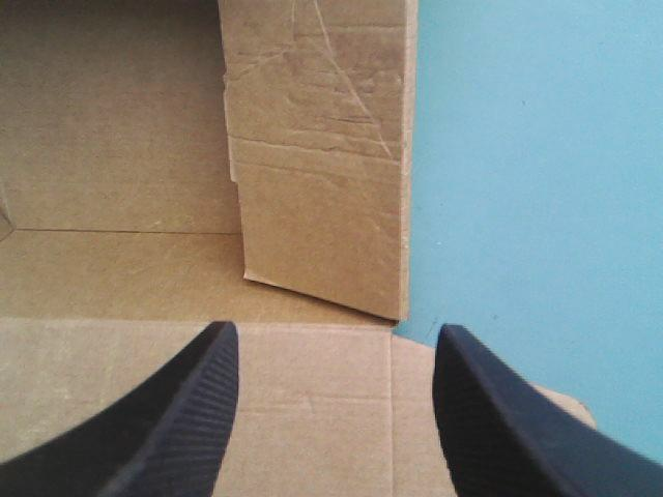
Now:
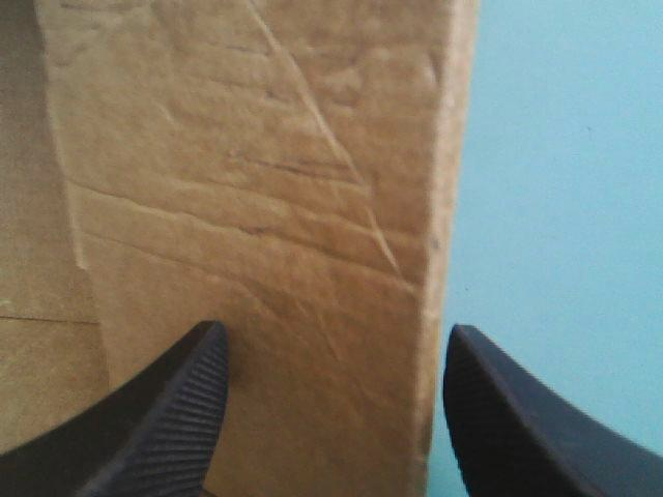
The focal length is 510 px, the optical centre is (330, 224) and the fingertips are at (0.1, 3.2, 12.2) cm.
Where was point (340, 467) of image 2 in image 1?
[369, 253]
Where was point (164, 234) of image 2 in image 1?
[282, 156]
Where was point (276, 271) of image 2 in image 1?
[338, 166]
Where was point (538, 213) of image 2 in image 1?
[488, 157]
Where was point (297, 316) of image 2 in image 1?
[348, 185]
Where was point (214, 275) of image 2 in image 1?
[307, 173]
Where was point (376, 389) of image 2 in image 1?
[384, 211]
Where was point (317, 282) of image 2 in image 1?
[357, 168]
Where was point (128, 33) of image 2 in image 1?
[271, 65]
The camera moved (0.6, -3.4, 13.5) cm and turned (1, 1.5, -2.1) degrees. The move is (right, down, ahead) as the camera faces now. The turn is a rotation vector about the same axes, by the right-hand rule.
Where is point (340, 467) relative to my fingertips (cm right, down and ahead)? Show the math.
Match in image 1: (369, 253)
Lens distortion: small
Without the rotation = (369, 253) rotated by (-1, -1.5, 2.1) degrees = (354, 263)
Shift in y = 263 - 467 = -204 px
Pixels from centre = 263 - 224 = 39 px
Depth = (focal length * move down - pixels from centre * move ahead) / shift = (510 * (-3.4) - 39 * 13.5) / (-204) = (-1734 - 526.5) / (-204) = -2260.5 / (-204) = 11.1 cm
Right of the camera = (x - centre x) * depth / focal length = (340 - 330) * 11.1 / 510 = 0.2 cm
Down from the camera = (y - centre y) * depth / focal length = (467 - 224) * 11.1 / 510 = 5.3 cm
Offset = (right, down, depth) - fingertips = (0.2, 5.3, 11.1) - (0.1, 3.2, 12.2) = (0.1, 2.1, -1.1) cm
Is that point where the fingertips would close? maybe
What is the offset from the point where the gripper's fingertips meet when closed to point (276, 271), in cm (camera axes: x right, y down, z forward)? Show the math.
Match in image 1: (338, 166)
Lens distortion: small
Without the rotation = (338, 166) rotated by (-1, -1.5, 2.1) degrees = (327, 175)
Shift in y = 175 - 271 = -96 px
Pixels from centre = 175 - 224 = -49 px
Depth = (focal length * move down - pixels from centre * move ahead) / shift = (510 * (-3.4) - (-49) * 13.5) / (-96) = (-1734 - (-661.5)) / (-96) = -1072.5 / (-96) = 11.2 cm
Right of the camera = (x - centre x) * depth / focal length = (276 - 330) * 11.2 / 510 = -1.2 cm
Down from the camera = (y - centre y) * depth / focal length = (271 - 224) * 11.2 / 510 = 1.0 cm
Offset = (right, down, depth) - fingertips = (-1.2, 1.0, 11.2) - (0.1, 3.2, 12.2) = (-1.3, -2.2, -1.0) cm
Is that point where the fingertips would close? no
